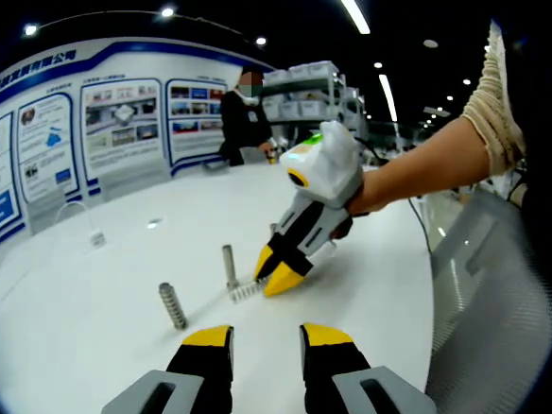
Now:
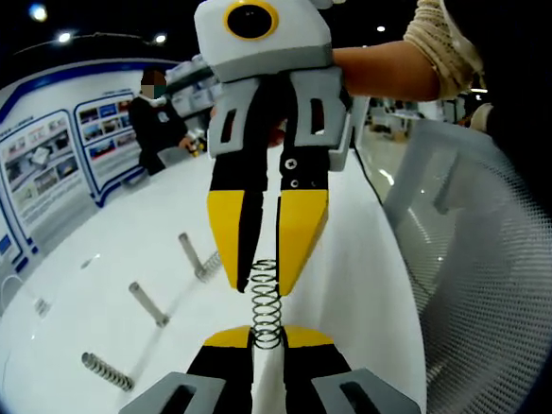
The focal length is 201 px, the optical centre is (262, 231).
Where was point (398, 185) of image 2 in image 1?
[447, 240]
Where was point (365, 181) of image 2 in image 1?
[422, 232]
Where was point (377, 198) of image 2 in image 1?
[427, 247]
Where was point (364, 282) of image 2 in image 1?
[400, 302]
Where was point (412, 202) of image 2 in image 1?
[455, 255]
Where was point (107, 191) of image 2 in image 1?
[180, 166]
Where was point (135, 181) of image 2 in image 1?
[215, 166]
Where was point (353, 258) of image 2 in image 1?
[397, 284]
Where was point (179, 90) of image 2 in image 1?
[270, 95]
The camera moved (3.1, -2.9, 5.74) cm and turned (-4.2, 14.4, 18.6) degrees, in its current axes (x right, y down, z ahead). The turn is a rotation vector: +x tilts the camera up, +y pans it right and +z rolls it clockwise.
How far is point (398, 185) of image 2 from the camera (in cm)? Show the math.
In image 1: (447, 240)
Lens distortion: too large to triangulate
Estimated depth ≈ 25.6 cm
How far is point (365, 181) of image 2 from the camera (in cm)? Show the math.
In image 1: (422, 232)
Lens distortion: too large to triangulate
Estimated depth ≈ 37.9 cm
